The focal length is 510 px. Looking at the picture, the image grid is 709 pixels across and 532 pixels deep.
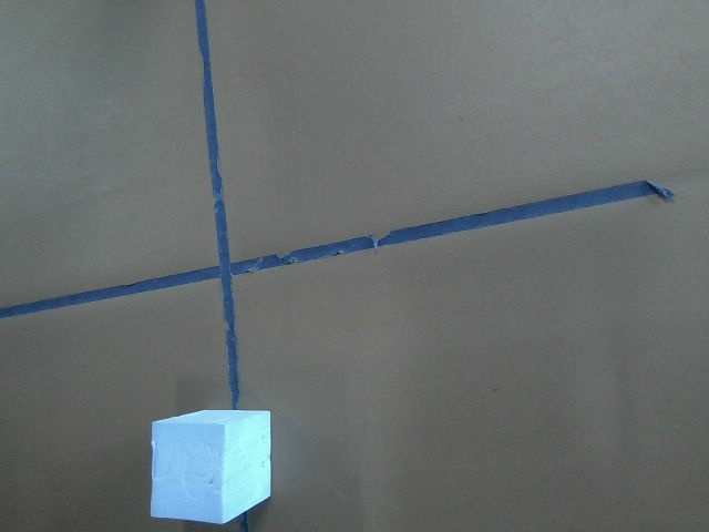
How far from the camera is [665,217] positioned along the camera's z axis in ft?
1.023

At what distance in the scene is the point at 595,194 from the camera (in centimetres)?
32.6

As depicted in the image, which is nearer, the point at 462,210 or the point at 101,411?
the point at 462,210

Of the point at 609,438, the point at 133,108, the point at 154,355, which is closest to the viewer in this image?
the point at 609,438

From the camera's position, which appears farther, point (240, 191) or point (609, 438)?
point (240, 191)

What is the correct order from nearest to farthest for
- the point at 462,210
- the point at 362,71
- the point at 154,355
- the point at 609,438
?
the point at 609,438 < the point at 462,210 < the point at 362,71 < the point at 154,355

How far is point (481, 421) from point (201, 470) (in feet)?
0.604

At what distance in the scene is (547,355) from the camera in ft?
1.067

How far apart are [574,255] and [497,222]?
5.2cm

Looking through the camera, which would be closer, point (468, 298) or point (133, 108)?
point (468, 298)

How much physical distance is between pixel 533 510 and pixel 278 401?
7.36 inches

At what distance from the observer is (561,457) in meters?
0.316

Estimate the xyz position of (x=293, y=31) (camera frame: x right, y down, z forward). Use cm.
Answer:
(-5.1, -18.8, 41.4)

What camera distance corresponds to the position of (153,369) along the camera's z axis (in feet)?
1.387

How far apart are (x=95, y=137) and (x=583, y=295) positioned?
1.421 feet

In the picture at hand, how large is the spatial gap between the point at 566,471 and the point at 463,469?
63mm

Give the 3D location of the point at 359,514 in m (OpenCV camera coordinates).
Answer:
(0.002, 0.173, 0.354)

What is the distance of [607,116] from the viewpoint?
1.079 feet

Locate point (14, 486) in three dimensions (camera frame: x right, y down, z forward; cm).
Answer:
(-30.7, 20.0, 45.9)

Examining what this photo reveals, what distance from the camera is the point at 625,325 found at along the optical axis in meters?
0.313

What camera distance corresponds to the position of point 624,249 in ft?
1.042

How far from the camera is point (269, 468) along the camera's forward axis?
0.377 meters

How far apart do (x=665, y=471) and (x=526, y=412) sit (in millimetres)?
82
